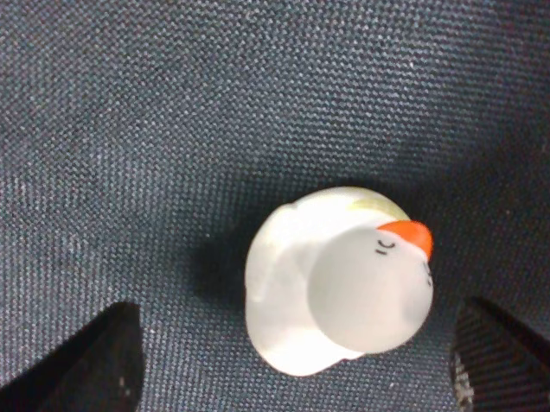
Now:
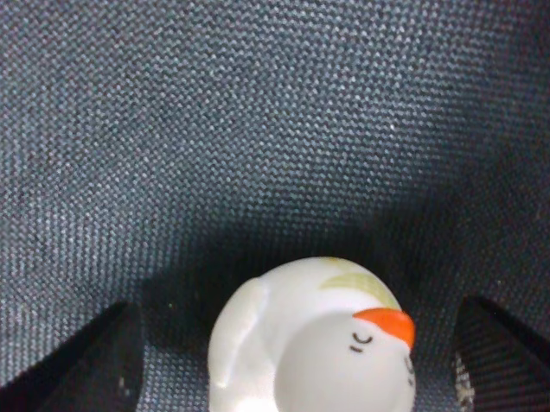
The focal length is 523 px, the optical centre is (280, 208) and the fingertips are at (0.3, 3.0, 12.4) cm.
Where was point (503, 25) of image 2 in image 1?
out of view
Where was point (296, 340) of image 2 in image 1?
[326, 252]
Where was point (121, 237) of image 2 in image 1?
[165, 171]
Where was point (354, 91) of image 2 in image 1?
[377, 31]
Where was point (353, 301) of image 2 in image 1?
[376, 220]
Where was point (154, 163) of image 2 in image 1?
[195, 101]
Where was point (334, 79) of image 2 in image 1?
[358, 20]
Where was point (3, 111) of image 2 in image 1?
[61, 52]
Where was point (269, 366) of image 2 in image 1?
[301, 280]
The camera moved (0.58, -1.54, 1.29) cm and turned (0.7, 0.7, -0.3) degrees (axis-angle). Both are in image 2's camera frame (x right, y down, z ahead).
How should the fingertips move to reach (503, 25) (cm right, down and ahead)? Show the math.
Match in image 1: out of view, so can't triangulate
Depth ≈ 11.3 cm
Right of the camera = (x − centre x) × depth ÷ focal length = (503 − 280) × 11.3 ÷ 523 = 4.8 cm
Down from the camera = (y − centre y) × depth ÷ focal length = (25 − 208) × 11.3 ÷ 523 = -4.0 cm
Offset = (right, down, depth) − fingertips = (4.8, -4.0, 11.3) − (0.3, 3.0, 12.4) = (4.5, -7.0, -1.1) cm
Is that point where the fingertips would close? no
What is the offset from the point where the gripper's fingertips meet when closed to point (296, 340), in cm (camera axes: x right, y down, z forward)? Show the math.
Match in image 1: (326, 252)
Lens distortion: small
With the camera's turn undone = (326, 252) rotated by (-0.7, -0.7, 0.3) degrees = (319, 259)
Disparity in y = 259 − 340 = -81 px
Pixels from centre = 259 − 208 = 51 px
Depth = (focal length × move down − pixels from centre × move ahead) ÷ disparity = (523 × (-1.54) − 51 × 1.29) ÷ (-81) = (-805.42 − 65.79) ÷ (-81) = -871.21 ÷ (-81) = 10.8 cm
Right of the camera = (x − centre x) × depth ÷ focal length = (296 − 280) × 10.8 ÷ 523 = 0.3 cm
Down from the camera = (y − centre y) × depth ÷ focal length = (340 − 208) × 10.8 ÷ 523 = 2.7 cm
Offset = (right, down, depth) − fingertips = (0.3, 2.7, 10.8) − (0.3, 3.0, 12.4) = (0.0, -0.3, -1.6) cm
Is that point where the fingertips would close? yes
